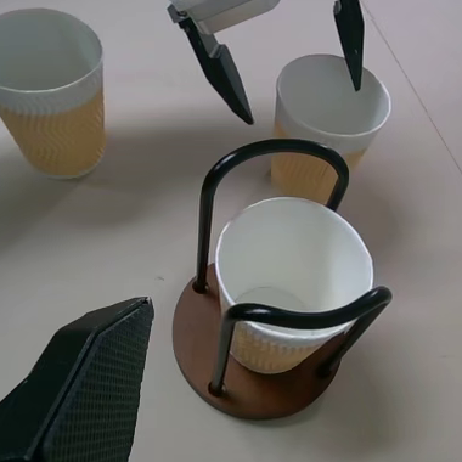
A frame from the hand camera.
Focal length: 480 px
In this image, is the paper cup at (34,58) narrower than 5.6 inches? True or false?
true
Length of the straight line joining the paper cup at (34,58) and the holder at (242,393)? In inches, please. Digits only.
9.4
